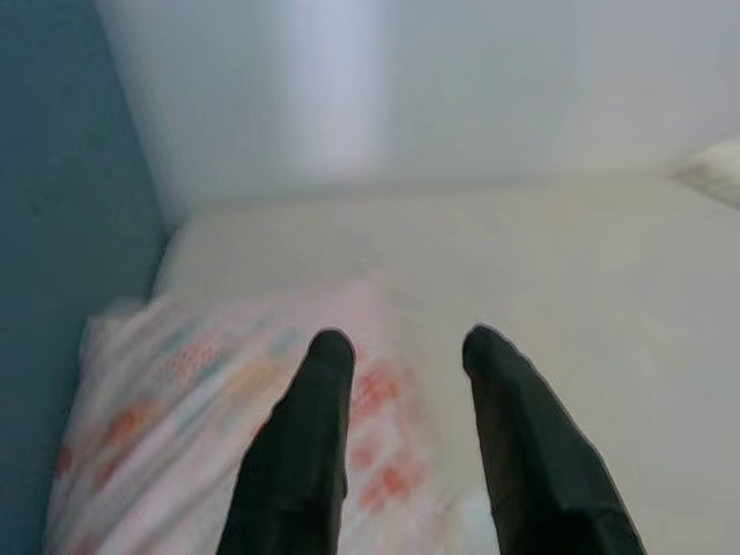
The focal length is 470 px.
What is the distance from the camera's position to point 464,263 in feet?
2.712

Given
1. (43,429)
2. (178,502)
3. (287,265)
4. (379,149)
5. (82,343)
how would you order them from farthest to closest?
1. (379,149)
2. (287,265)
3. (82,343)
4. (43,429)
5. (178,502)

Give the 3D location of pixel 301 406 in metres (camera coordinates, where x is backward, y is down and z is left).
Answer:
(-0.075, 0.021, 0.012)

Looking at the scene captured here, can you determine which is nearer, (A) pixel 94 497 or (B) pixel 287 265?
(A) pixel 94 497

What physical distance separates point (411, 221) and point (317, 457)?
87.1cm

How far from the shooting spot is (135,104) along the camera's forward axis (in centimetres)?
83.4

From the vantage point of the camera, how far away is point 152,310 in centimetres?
55.0

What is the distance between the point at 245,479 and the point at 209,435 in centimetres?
36.2

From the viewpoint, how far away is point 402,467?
40.9 centimetres

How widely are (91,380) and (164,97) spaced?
1.901ft

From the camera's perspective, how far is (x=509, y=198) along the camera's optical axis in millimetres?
1011

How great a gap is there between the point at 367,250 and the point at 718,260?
25.09 inches

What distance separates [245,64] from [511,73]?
0.519 m

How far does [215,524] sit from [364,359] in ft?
0.675

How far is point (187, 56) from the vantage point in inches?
32.37

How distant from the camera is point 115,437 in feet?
1.354

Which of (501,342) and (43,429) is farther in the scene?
(43,429)

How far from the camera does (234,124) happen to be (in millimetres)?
895

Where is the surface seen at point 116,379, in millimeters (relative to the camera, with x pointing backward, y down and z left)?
(-460, 101, 253)

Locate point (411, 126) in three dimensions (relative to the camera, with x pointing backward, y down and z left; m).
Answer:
(-0.971, -0.311, -0.075)

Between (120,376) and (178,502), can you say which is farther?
(120,376)

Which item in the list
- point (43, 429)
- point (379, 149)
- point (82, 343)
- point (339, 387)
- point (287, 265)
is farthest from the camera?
point (379, 149)

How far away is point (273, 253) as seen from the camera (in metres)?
0.844
